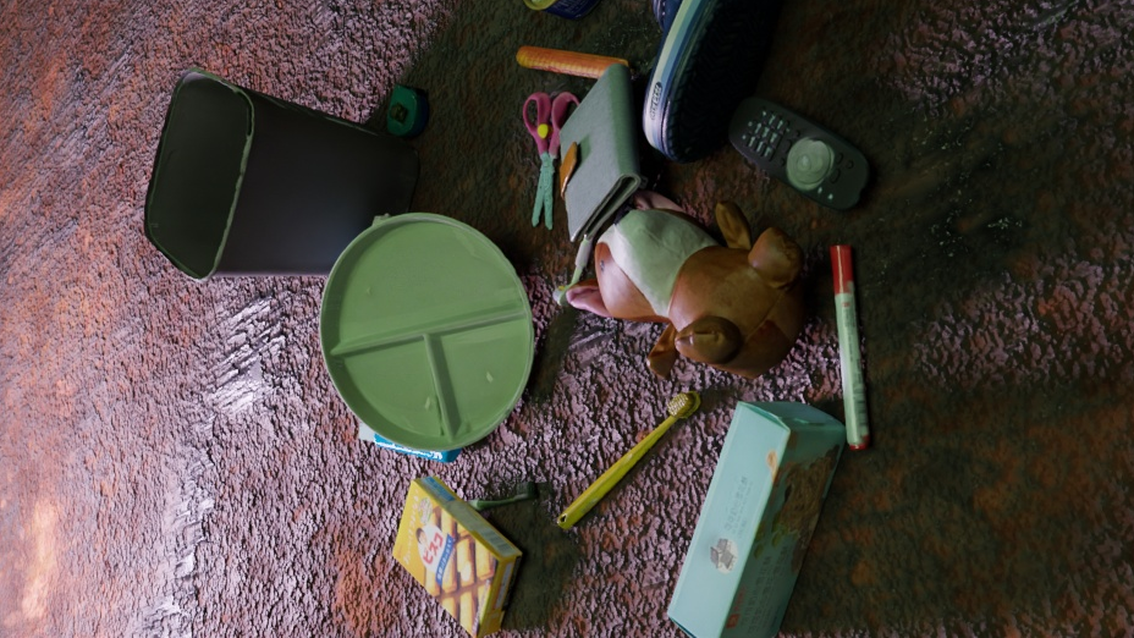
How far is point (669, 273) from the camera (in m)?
0.795
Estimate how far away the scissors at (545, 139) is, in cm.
105.4
